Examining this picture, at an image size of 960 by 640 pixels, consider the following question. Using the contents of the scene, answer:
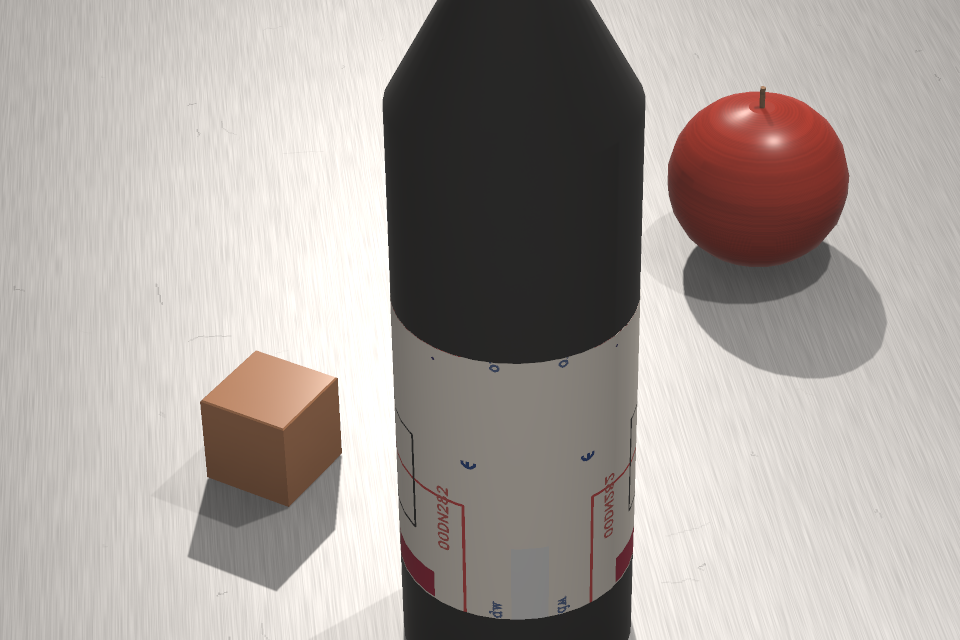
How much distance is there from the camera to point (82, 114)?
4.265 feet

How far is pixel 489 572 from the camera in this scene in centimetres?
90.9

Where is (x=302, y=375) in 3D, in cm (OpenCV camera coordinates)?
(-7.3, 2.3, 104.4)

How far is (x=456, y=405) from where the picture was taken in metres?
0.871

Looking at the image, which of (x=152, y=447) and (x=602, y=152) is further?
(x=152, y=447)

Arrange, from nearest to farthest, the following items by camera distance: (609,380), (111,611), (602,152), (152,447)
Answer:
(602,152) < (609,380) < (111,611) < (152,447)

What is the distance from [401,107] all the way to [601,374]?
0.119 m

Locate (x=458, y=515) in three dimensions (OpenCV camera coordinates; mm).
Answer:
(-8, 69, 899)

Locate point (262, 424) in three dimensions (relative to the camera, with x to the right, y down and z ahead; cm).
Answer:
(-8.8, 4.2, 101.9)

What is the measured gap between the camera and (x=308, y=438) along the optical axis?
1035 mm

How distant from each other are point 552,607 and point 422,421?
3.51 inches

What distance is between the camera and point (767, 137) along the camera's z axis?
1132mm

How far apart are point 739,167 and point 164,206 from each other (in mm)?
286

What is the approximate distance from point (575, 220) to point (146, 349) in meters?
0.356

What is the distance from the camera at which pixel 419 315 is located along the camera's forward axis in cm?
86.1

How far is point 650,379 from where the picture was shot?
43.56 inches

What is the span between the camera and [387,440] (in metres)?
1.073

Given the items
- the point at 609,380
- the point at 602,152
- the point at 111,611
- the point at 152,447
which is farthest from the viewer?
the point at 152,447

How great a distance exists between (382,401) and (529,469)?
0.224 m

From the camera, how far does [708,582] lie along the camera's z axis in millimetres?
996

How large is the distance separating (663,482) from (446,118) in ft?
0.925

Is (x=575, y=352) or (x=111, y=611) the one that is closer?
(x=575, y=352)
